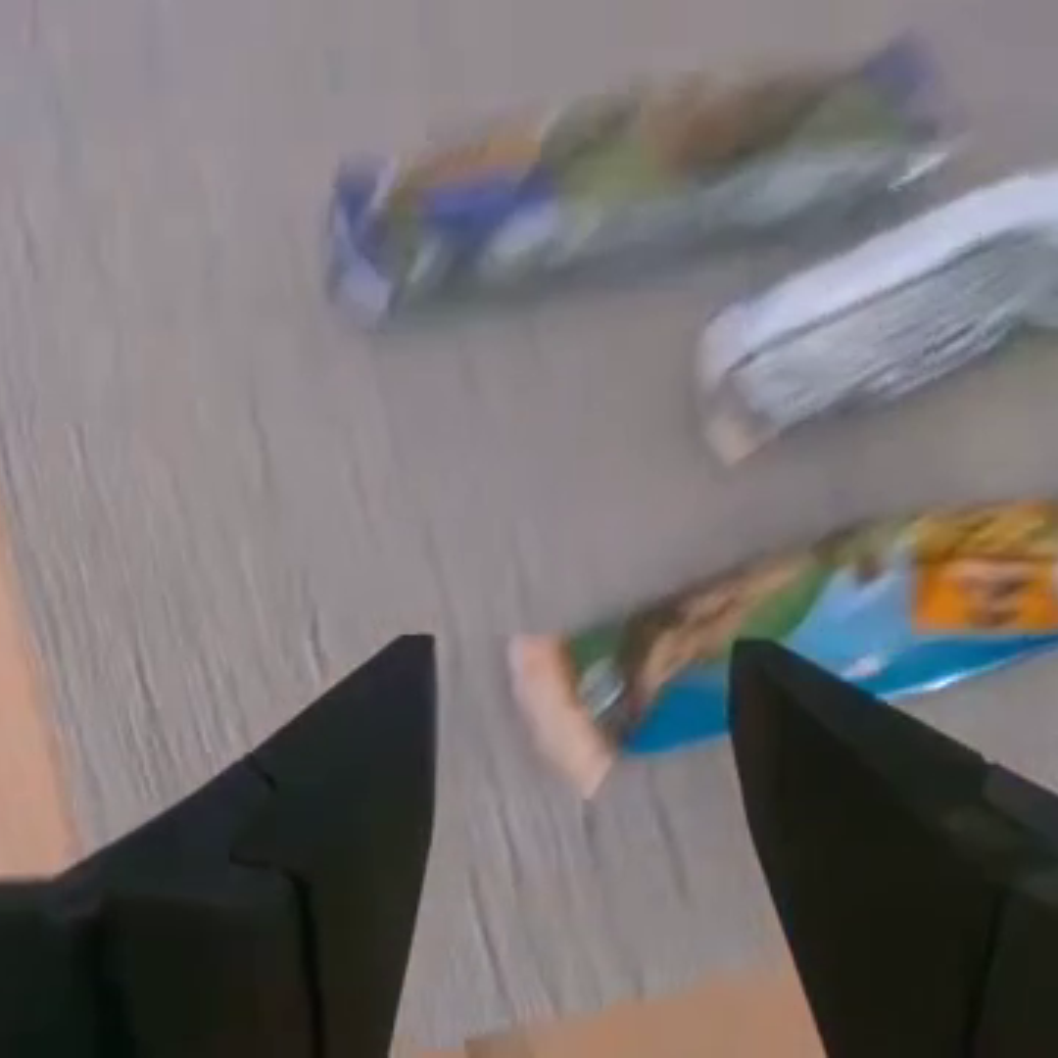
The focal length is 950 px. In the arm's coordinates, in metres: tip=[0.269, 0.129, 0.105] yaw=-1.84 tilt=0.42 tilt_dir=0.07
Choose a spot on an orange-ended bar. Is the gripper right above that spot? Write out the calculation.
Orange-ended bar: at (850, 624)
Spot straight below the gripper: (619, 634)
Error right in the image ≈ 0.045 m
Error up in the image ≈ 0.003 m
Image right, in the arm's axes = (cos(yaw), sin(yaw)) = (cos(-1.84), sin(-1.84)) = (-0.266, -0.964)
Image up, in the arm's axes = (-sin(yaw), cos(yaw)) = (0.964, -0.266)
Move = error right × image right + error up × image up = 0.045 × (-0.266, -0.964) + 0.003 × (0.964, -0.266) = (-0.009, -0.044) m
New position = tip + move = (0.269, 0.129) + (-0.009, -0.044) = (0.260, 0.085) m
Distance to move = √((-0.009)² + (-0.044)²) = 0.045 m
Lined up (within 0.02 m)? 0.045 ≥ 0.02, so no
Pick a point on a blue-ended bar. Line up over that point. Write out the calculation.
Blue-ended bar: at (615, 166)
Spot straight below the gripper: (619, 634)
Error right in the image ≈ 0.000 m
Error up in the image ≈ 0.093 m
Image right, in the arm's axes = (cos(yaw), sin(yaw)) = (cos(-1.84), sin(-1.84)) = (-0.266, -0.964)
Image up, in the arm's axes = (-sin(yaw), cos(yaw)) = (0.964, -0.266)
Move = error right × image right + error up × image up = 0.000 × (-0.266, -0.964) + 0.093 × (0.964, -0.266) = (0.090, -0.025) m
New position = tip + move = (0.269, 0.129) + (0.090, -0.025) = (0.359, 0.104) m
Distance to move = √(0.090² + (-0.025)²) = 0.093 m
Lined up before moving (within 0.02 m)? 0.093 ≥ 0.02, so no
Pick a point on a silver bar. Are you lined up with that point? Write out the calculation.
Silver bar: at (1012, 268)
Spot straight below the gripper: (619, 634)
Error right in the image ≈ 0.074 m
Error up in the image ≈ 0.070 m
Image right, in the arm's axes = (cos(yaw), sin(yaw)) = (cos(-1.84), sin(-1.84)) = (-0.266, -0.964)
Image up, in the arm's axes = (-sin(yaw), cos(yaw)) = (0.964, -0.266)
Move = error right × image right + error up × image up = 0.074 × (-0.266, -0.964) + 0.070 × (0.964, -0.266) = (0.048, -0.090) m
New position = tip + move = (0.269, 0.129) + (0.048, -0.090) = (0.317, 0.039) m
Distance to move = √(0.048² + (-0.090)²) = 0.102 m
Lined up (within 0.02 m)? 0.102 ≥ 0.02, so no
